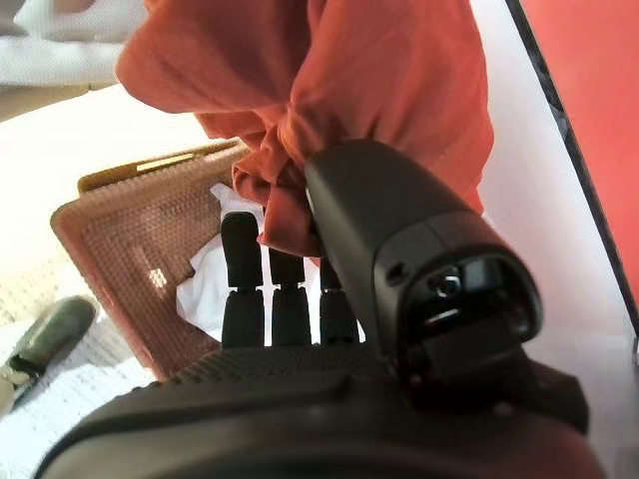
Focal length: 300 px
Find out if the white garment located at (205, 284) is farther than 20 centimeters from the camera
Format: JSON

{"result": true}

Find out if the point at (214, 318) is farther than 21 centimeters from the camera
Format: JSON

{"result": true}

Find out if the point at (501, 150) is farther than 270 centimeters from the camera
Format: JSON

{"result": false}

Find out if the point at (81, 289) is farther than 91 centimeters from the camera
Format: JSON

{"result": false}

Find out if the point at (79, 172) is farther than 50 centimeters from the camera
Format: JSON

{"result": true}

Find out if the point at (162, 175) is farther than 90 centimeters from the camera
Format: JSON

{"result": false}

